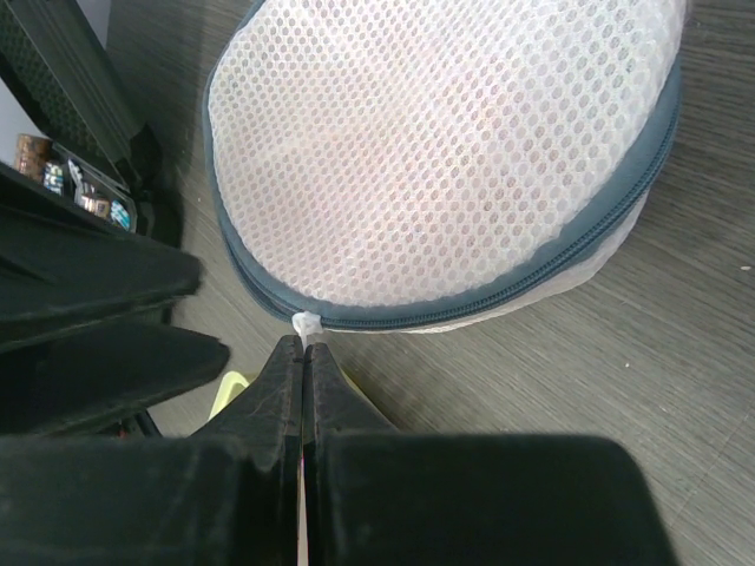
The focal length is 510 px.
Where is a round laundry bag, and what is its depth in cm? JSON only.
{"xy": [440, 135], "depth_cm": 15.0}
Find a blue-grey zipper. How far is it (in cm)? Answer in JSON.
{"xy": [281, 309], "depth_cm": 16.8}
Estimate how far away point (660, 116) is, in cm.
12.2
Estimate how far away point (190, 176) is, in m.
0.499
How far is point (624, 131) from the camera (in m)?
0.123
